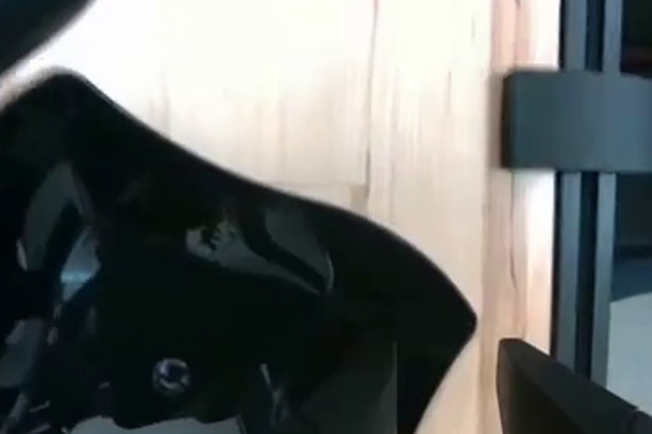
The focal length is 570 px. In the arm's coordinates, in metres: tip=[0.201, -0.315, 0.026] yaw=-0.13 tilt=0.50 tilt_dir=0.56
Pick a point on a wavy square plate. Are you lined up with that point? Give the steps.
Wavy square plate: at (150, 299)
Where the gripper would land: (383, 340)
Error right in the picture ≈ -0.053 m
Error up in the picture ≈ 0.012 m
Picture right, in the arm's axes = (cos(yaw), sin(yaw)) = (cos(-0.13), sin(-0.13)) = (0.992, -0.130)
Picture up, in the arm's axes = (-sin(yaw), cos(yaw)) = (0.130, 0.992)
Move = error right × picture right + error up × picture up = -0.053 × (0.992, -0.130) + 0.012 × (0.130, 0.992) = (-0.051, 0.019) m
New position = tip + move = (0.201, -0.315) + (-0.051, 0.019) = (0.150, -0.296) m
Distance to move = √((-0.051)² + 0.019²) = 0.054 m
Lined up (within 0.02 m)? 0.054 ≥ 0.02, so no
